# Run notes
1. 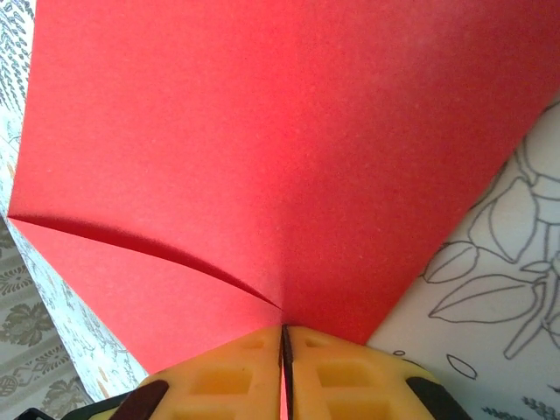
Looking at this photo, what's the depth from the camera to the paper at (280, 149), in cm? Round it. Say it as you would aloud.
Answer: Seven centimetres
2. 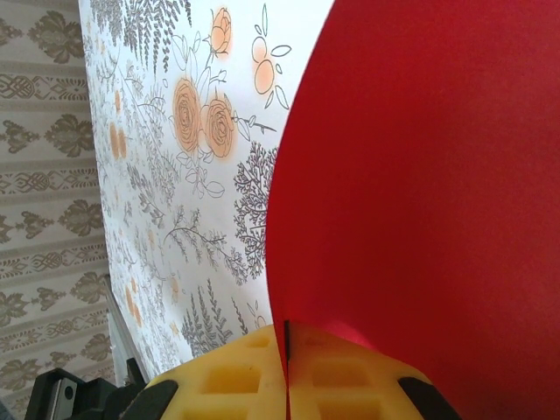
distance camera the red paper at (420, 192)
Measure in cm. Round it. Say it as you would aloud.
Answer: Eight centimetres
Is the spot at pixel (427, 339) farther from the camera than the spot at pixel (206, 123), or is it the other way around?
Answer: The spot at pixel (206, 123)
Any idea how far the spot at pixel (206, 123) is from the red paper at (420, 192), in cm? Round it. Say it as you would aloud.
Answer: Twelve centimetres
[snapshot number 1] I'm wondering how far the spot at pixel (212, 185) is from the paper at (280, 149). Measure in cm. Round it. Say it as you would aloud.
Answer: Two centimetres
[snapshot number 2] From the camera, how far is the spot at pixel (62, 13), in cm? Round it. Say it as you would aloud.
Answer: Forty-nine centimetres
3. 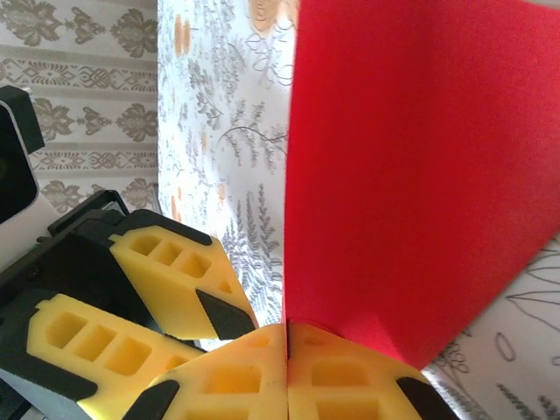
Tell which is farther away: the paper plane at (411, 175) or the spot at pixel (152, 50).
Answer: The spot at pixel (152, 50)
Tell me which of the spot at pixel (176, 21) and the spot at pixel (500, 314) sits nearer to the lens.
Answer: The spot at pixel (500, 314)
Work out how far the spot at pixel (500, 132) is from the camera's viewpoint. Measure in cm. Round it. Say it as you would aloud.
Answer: Six centimetres
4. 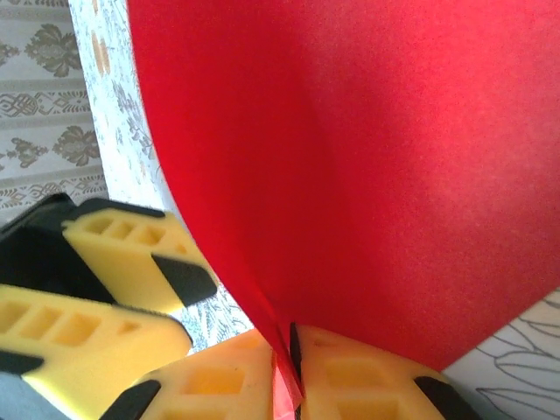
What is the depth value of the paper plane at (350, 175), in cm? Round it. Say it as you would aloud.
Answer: Seven centimetres
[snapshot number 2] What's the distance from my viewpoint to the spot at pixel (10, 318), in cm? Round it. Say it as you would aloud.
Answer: Fifty-eight centimetres
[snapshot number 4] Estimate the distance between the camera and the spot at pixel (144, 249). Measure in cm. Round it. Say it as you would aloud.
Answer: Thirteen centimetres
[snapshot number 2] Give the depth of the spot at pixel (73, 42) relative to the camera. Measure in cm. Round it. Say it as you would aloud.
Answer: Fifty-one centimetres
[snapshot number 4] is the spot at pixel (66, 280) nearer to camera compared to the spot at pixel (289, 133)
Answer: Nope
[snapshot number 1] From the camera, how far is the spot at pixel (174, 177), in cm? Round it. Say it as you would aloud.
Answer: Nine centimetres
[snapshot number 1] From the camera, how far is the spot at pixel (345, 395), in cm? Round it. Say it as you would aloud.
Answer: Six centimetres
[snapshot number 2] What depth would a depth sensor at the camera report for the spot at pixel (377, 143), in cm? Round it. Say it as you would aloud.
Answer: Eight centimetres
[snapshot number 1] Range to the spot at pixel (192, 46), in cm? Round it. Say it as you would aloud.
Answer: Seven centimetres
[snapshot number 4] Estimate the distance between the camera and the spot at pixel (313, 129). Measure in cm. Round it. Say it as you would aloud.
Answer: Seven centimetres
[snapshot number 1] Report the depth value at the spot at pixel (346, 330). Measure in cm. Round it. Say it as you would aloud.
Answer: Eight centimetres
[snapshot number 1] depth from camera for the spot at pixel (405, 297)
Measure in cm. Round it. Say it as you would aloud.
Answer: Six centimetres
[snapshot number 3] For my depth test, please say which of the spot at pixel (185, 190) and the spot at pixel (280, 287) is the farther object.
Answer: The spot at pixel (185, 190)
